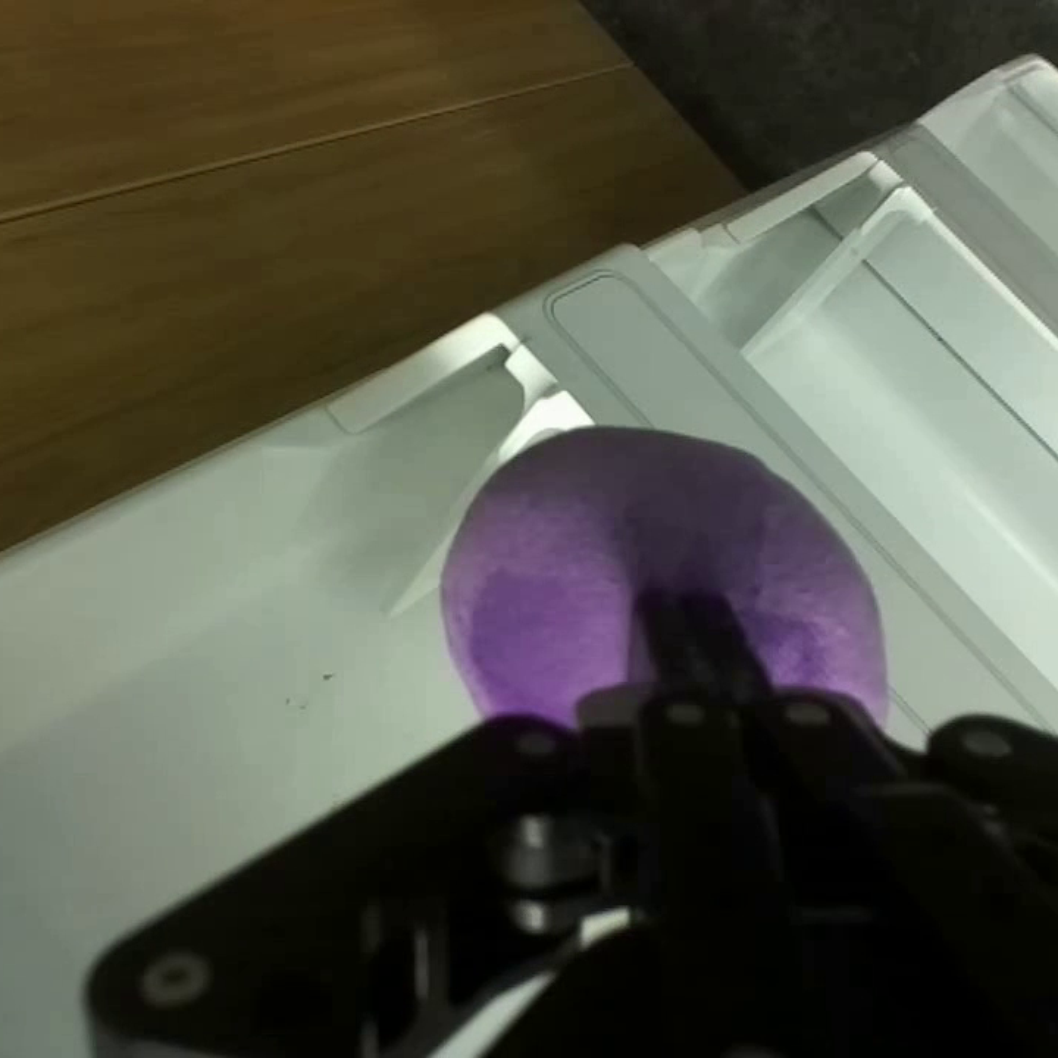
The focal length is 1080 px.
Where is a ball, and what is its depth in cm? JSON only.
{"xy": [540, 619], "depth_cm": 17.2}
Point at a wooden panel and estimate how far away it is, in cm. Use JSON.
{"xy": [46, 293], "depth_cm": 66.5}
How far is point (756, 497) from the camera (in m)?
0.176
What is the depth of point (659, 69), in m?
1.315
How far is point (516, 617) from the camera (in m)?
0.174
